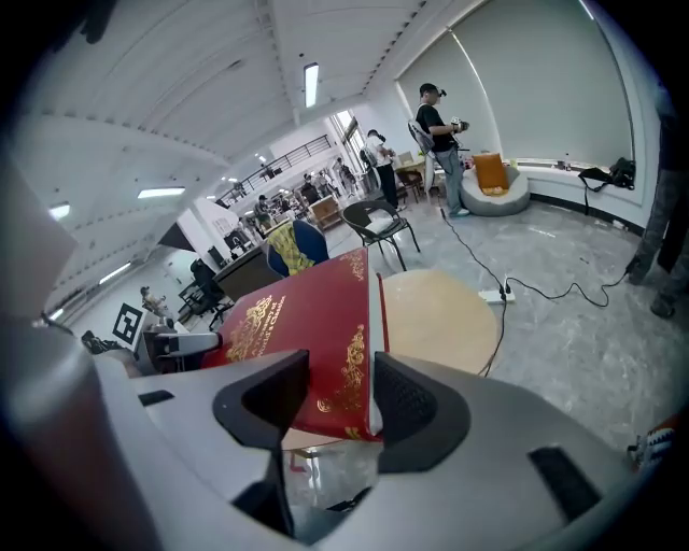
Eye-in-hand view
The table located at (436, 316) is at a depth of 45 cm.
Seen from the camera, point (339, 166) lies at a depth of 434 cm.
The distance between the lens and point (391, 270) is 154 cm.
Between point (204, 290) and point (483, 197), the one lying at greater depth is point (204, 290).
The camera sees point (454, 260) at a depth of 121 cm.
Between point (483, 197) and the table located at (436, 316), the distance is 189 cm.
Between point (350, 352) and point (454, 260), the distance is 147 cm.
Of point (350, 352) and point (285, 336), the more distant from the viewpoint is point (285, 336).
